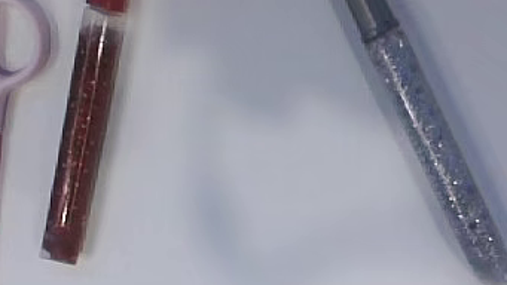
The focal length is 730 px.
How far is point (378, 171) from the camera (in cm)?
26.6
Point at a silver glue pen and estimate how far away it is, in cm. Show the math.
Pixel: (393, 58)
Opposite edges: (401, 125), (439, 107)
Apparent size = √((439 - 401)² + (125 - 107)²) = 42 px
Actual size ≈ 1.4 cm
Distance = focal length × actual size / apparent size = 730 × 1.4 / 42 = 24.3 cm
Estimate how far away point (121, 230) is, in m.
0.29
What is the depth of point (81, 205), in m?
0.28
